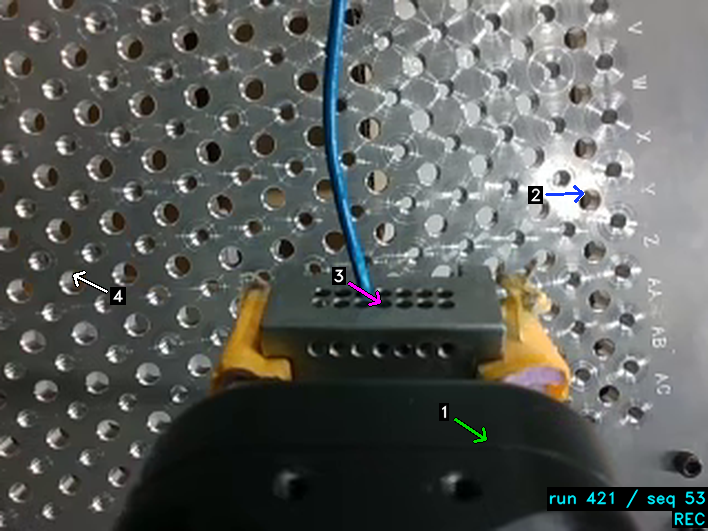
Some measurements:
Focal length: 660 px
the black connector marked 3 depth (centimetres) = 12
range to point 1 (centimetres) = 8
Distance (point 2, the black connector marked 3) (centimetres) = 17
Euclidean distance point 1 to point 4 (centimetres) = 23
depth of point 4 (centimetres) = 27
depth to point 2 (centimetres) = 27
